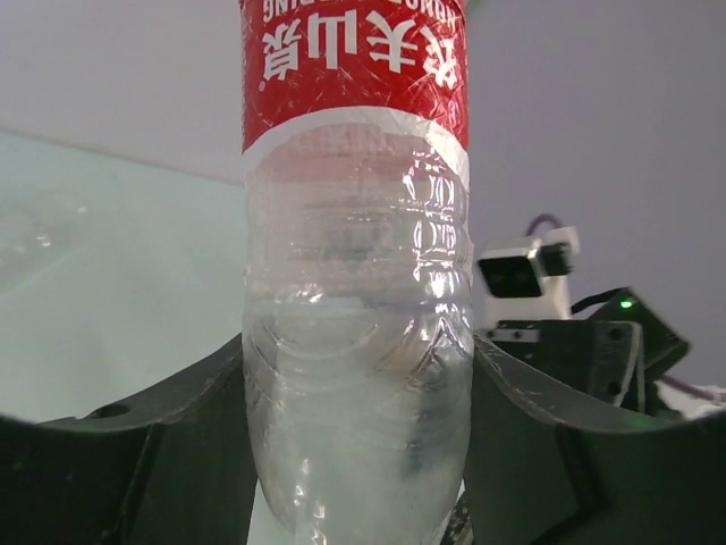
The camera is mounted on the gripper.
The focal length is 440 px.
Is point 197,273 further away from the camera than point 463,261? Yes.
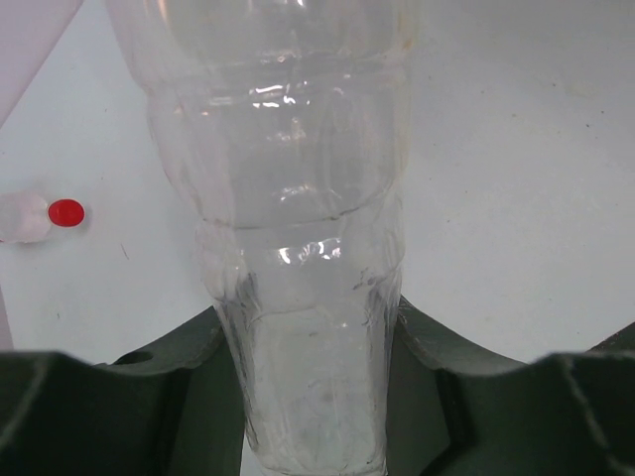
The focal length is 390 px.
Is point 8,124 further away from the camera than point 537,341? Yes.
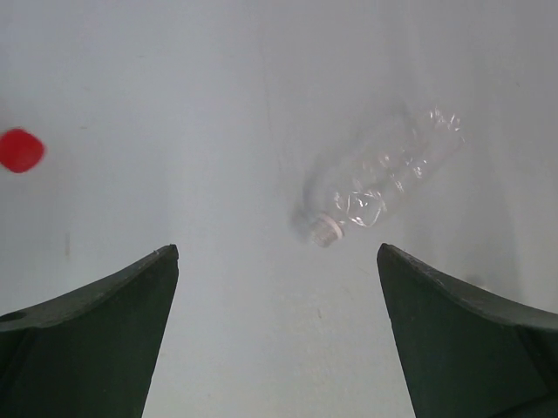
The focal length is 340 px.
Is point 4,130 further away from the camera than point 351,207? No.
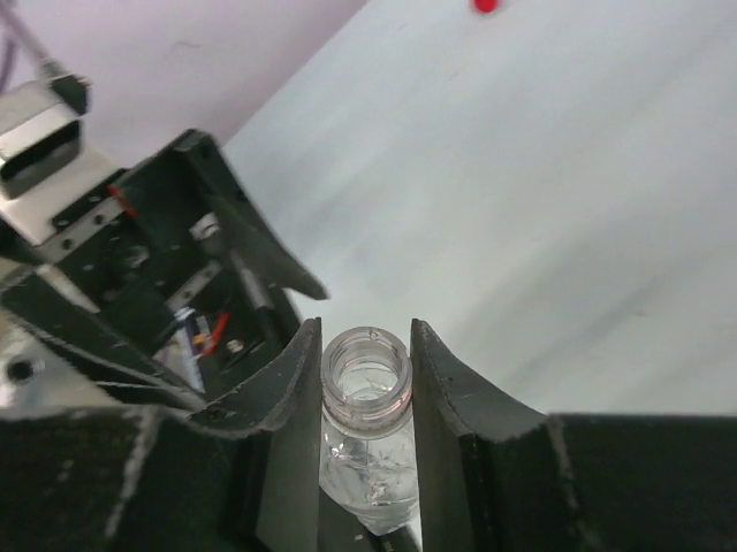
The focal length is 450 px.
Is point 697,397 further away from the camera than point 574,317? No.
